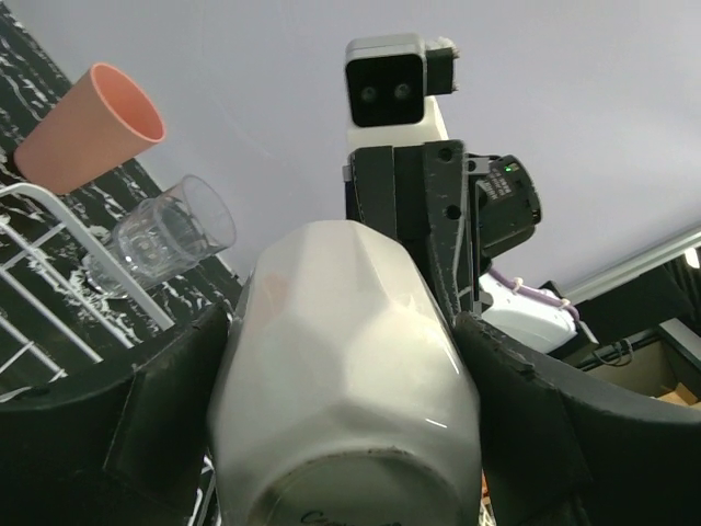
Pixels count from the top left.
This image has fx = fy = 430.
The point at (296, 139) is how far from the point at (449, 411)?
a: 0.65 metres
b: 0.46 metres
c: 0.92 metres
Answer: a
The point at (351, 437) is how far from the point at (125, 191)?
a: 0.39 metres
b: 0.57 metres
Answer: b
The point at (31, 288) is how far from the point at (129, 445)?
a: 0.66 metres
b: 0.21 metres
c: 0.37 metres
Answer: c
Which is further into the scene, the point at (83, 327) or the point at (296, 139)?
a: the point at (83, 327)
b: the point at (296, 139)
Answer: b
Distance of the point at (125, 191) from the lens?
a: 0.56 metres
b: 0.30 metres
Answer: a
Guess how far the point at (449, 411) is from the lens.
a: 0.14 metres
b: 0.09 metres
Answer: b
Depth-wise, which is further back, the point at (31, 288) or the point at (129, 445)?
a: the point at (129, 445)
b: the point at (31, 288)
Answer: b
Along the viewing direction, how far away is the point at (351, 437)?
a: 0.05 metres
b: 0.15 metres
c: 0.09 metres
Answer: c
